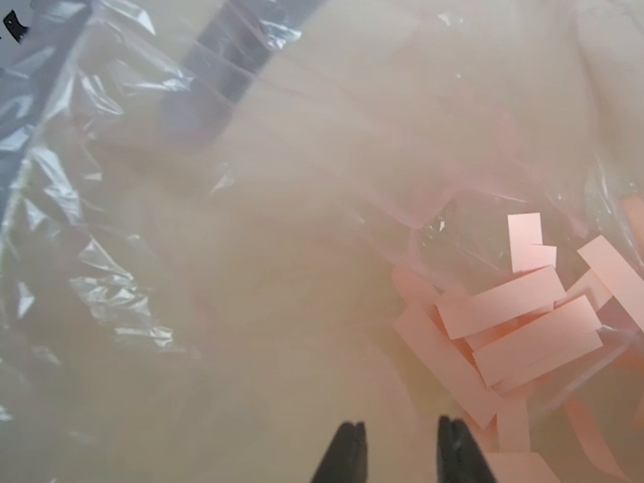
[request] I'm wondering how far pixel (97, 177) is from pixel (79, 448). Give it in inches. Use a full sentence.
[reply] A string stretched from pixel (79, 448) to pixel (97, 177) would measure 2.7 inches.
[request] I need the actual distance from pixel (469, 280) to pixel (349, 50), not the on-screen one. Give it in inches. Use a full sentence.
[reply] Going straight from pixel (469, 280) to pixel (349, 50) covers 6.0 inches.
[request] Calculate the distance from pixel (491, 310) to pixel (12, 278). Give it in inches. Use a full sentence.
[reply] The Euclidean distance from pixel (491, 310) to pixel (12, 278) measures 8.5 inches.
